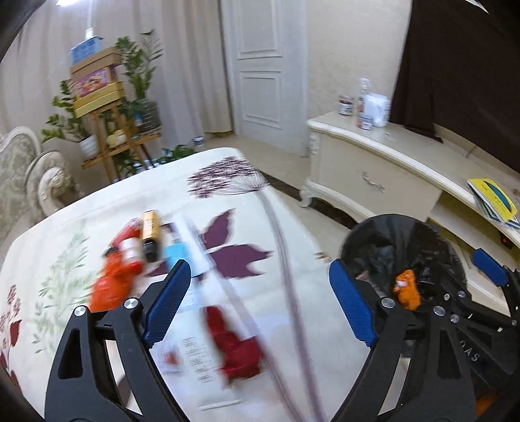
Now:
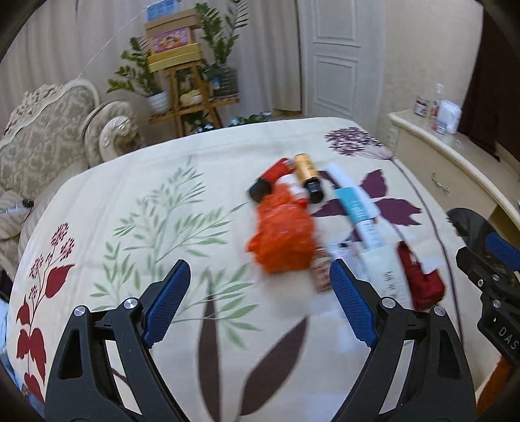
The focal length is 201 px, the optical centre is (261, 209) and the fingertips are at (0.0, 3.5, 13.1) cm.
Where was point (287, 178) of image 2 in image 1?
[127, 242]
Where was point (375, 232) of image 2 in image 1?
[193, 292]
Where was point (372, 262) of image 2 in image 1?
[178, 327]
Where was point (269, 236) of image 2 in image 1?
[97, 301]
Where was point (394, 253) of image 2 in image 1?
[198, 318]
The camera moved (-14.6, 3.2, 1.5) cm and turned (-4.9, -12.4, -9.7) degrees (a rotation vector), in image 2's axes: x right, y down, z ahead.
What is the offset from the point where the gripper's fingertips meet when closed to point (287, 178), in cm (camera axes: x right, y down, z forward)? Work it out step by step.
In image 1: (127, 242)
Lens distortion: too large to triangulate
Estimated depth: about 21.1 cm
Right of the camera: about 2.8 cm
Down from the camera: about -3.4 cm
From the fingertips = (right, down, depth) - fingertips = (2.8, -3.4, 21.1) - (0.0, 3.5, 13.1) = (2.8, -6.9, 8.0) cm
Is that point where the fingertips would close? no
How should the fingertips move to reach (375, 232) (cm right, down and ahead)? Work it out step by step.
In image 1: (193, 292)
Lens distortion: too large to triangulate
Estimated depth: about 16.6 cm
Right of the camera: about 10.7 cm
Down from the camera: about 2.1 cm
From the fingertips = (right, down, depth) - fingertips = (10.7, 2.1, 16.6) - (0.0, 3.5, 13.1) = (10.7, -1.4, 3.5) cm
Is that point where the fingertips would close? no
